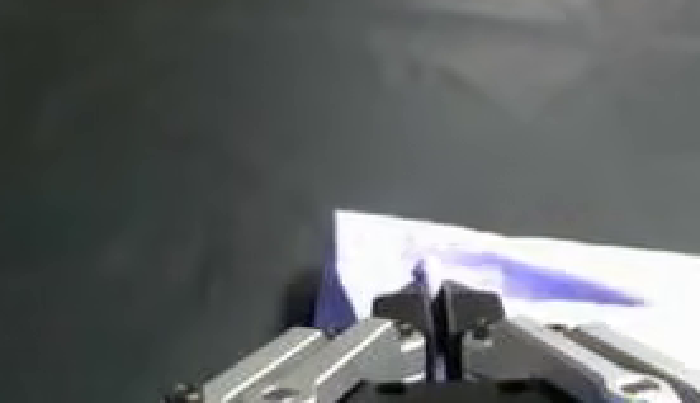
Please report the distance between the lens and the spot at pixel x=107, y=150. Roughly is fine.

Somewhere near 35 centimeters.

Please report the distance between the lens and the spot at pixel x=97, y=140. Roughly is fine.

Somewhere near 36 centimeters.

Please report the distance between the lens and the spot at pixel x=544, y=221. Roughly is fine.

Somewhere near 34 centimeters.

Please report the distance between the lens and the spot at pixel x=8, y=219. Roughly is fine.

Somewhere near 33 centimeters.

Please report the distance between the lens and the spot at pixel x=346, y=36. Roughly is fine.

Somewhere near 42 centimeters.

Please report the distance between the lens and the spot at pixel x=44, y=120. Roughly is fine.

Somewhere near 36 centimeters.

